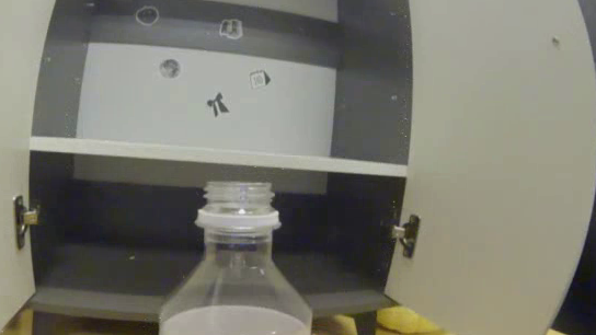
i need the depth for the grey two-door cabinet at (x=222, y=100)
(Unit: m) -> 0.649 m
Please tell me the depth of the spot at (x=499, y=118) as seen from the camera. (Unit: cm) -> 32.3 cm
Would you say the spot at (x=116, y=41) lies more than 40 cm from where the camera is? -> yes
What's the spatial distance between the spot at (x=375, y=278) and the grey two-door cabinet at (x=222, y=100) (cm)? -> 45.1 cm
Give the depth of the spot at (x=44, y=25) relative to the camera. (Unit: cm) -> 27.5 cm
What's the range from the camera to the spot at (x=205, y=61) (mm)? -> 626 mm
